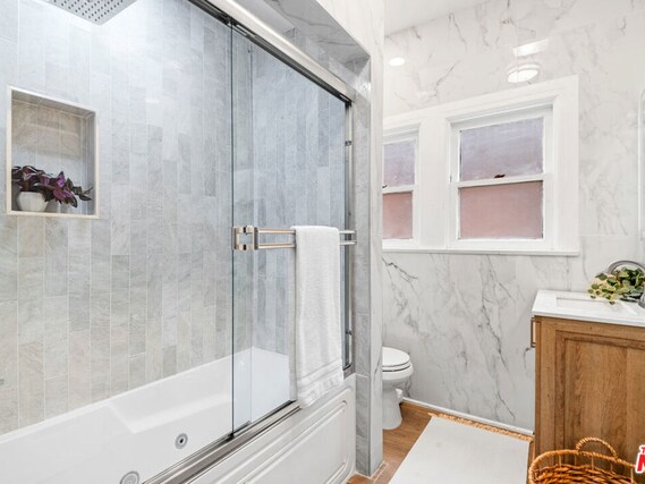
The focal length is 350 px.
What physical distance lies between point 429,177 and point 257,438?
77.8 inches

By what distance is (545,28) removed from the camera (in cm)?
211

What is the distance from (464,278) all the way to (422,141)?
1.01 m

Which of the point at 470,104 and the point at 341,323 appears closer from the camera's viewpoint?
the point at 341,323

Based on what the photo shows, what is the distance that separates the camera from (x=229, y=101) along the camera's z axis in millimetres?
1470

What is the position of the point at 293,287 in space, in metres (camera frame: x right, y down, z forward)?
(-0.11, 0.18, 1.36)

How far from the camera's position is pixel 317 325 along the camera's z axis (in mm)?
1439

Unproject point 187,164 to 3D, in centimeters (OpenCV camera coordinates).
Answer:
(-78, -45, 205)

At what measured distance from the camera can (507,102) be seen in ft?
7.22

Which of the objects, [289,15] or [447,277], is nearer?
[289,15]

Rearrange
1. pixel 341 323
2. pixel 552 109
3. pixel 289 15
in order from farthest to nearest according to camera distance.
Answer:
pixel 552 109 → pixel 341 323 → pixel 289 15

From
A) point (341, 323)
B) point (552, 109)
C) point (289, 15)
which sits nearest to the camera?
point (289, 15)

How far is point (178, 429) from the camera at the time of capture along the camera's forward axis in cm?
177

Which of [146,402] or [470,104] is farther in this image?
[470,104]

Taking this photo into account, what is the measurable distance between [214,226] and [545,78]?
2.20 meters

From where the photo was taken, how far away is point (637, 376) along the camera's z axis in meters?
1.44

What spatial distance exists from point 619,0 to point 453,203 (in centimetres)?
139

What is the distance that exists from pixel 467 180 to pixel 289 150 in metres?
1.42

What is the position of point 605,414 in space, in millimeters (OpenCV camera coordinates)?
(1228, 747, 1506)

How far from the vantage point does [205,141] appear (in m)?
2.08

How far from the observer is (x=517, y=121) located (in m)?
2.28

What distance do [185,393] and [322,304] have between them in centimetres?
110

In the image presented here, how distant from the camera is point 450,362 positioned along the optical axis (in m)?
2.41
